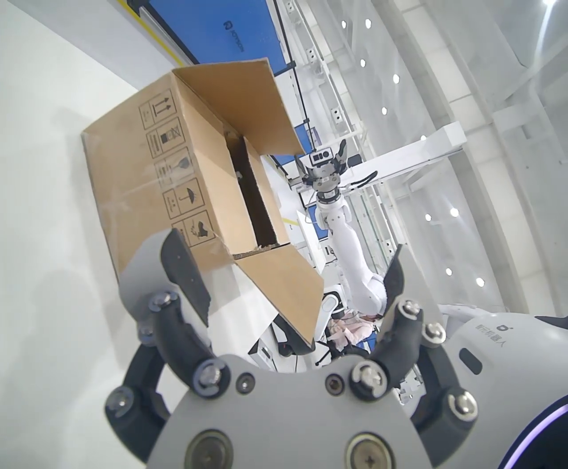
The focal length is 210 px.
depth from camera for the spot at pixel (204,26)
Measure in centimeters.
189.4 cm
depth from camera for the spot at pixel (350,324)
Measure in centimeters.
238.8 cm
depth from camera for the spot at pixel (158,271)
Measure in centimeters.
8.0 cm
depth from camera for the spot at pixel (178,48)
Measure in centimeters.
207.4 cm
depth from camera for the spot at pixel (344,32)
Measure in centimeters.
547.7 cm
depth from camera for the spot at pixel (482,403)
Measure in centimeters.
29.0 cm
